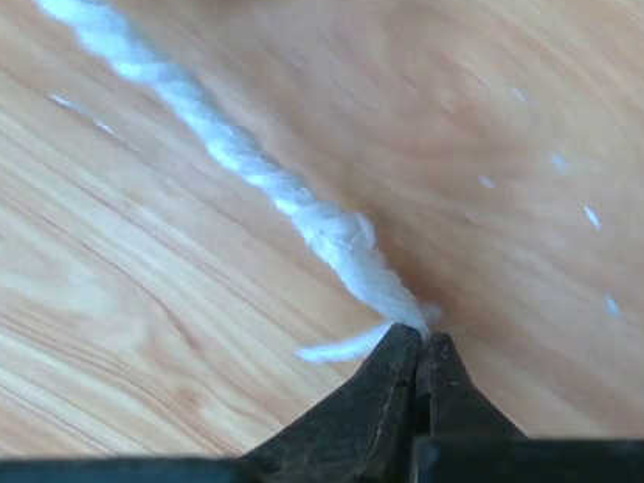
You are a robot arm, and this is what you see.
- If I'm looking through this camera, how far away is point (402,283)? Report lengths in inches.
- 5.8 inches
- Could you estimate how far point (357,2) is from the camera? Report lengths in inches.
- 5.5 inches
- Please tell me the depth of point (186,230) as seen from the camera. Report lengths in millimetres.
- 154 millimetres
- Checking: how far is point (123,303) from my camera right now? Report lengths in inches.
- 6.3 inches
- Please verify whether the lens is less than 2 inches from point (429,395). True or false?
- false
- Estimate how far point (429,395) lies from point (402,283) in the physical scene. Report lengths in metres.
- 0.051 metres
